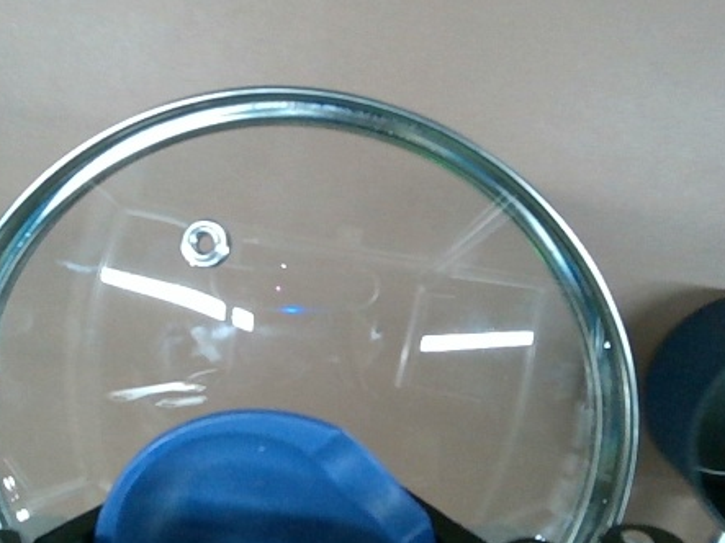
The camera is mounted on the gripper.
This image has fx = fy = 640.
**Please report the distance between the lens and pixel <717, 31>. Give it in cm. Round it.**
46

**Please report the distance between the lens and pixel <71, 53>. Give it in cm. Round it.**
44

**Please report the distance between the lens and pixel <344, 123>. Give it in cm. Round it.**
16

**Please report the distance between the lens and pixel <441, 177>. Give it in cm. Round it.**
44

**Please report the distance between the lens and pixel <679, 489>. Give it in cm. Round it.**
53

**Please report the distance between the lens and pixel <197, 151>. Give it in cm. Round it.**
42

